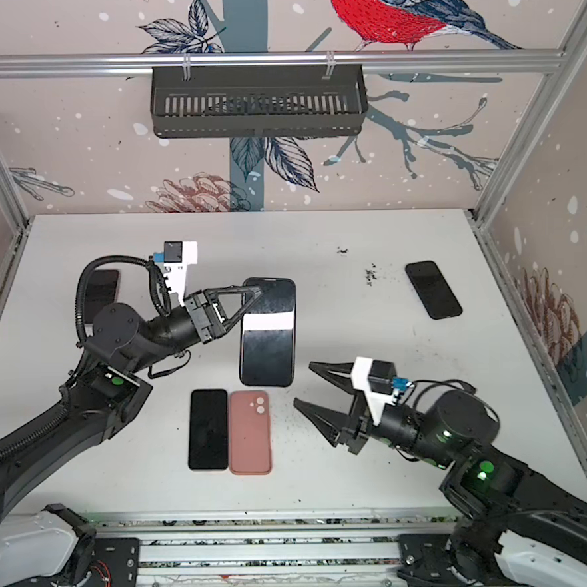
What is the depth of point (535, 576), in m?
0.59
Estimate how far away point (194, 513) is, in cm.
82.5
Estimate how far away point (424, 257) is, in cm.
116.7
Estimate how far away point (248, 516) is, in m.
0.81
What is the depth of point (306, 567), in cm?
75.6
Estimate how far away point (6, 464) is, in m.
0.47
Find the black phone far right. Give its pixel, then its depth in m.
(434, 291), 1.089 m
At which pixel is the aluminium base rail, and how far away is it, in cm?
(272, 557), 76.0 cm
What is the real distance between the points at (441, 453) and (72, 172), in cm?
99.1
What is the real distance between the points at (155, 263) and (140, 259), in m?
0.02
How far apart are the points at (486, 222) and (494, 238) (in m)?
0.05
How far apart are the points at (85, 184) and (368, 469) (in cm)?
90.4
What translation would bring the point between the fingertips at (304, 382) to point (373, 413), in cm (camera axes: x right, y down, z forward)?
7.6, 2.1, -7.2
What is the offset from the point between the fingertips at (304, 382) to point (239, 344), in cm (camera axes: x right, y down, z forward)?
-9.1, -5.7, -1.8
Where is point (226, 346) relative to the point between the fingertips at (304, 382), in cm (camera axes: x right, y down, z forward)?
-10.9, -5.3, -2.0
